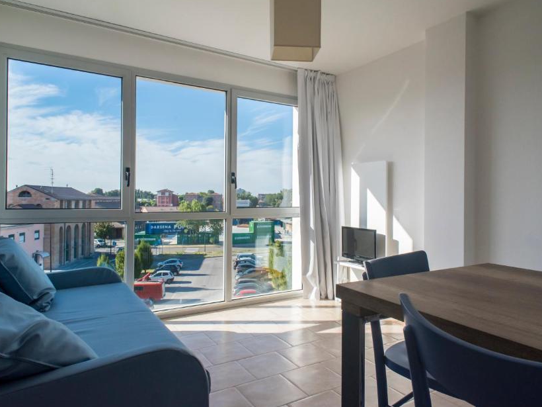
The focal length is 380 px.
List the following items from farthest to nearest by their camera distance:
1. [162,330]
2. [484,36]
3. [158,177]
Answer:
[158,177] → [484,36] → [162,330]

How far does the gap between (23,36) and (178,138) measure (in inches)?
59.0

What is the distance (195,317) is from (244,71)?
2.66 m

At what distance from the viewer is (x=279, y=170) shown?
14.9 ft

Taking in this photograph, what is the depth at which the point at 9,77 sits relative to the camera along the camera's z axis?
3097 millimetres

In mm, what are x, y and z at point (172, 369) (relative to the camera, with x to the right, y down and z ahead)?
(-339, 573, 1334)

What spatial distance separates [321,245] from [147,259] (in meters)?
1.93

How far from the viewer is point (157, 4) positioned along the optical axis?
3001 millimetres

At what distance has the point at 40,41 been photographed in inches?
125

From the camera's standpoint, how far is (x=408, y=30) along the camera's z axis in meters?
3.40

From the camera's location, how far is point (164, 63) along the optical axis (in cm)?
374

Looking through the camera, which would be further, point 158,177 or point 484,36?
point 158,177

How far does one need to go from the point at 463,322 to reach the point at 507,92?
2.67m

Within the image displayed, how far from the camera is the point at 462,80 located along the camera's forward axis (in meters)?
3.10

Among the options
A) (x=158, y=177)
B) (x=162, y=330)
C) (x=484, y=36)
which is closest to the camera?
(x=162, y=330)

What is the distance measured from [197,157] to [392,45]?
7.40 feet

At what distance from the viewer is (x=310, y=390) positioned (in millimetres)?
2349

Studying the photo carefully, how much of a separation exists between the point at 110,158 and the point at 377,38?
8.98 ft

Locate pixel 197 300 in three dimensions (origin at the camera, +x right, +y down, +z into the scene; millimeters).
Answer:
(-766, 1010, 3998)

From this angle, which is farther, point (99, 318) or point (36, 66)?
point (36, 66)

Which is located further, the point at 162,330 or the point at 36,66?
the point at 36,66

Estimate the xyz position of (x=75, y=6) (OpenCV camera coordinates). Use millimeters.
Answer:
(-1564, -1579, 3048)

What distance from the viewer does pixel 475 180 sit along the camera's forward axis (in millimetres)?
3189
